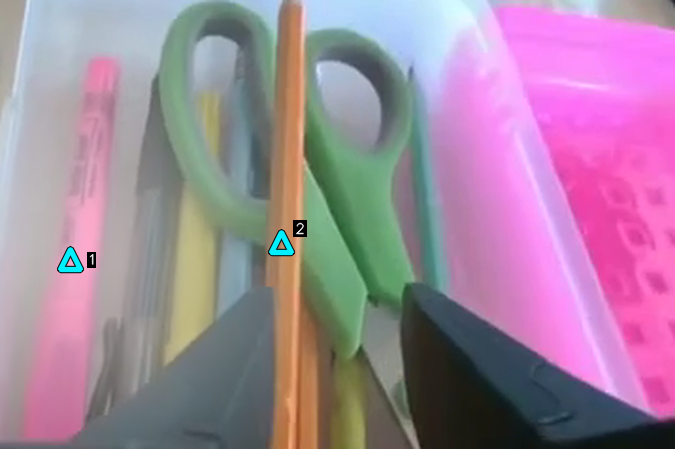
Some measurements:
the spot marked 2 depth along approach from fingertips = 1.9 cm.
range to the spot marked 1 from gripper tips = 6.3 cm.
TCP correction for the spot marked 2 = 1.0 cm left / 0.4 cm up.
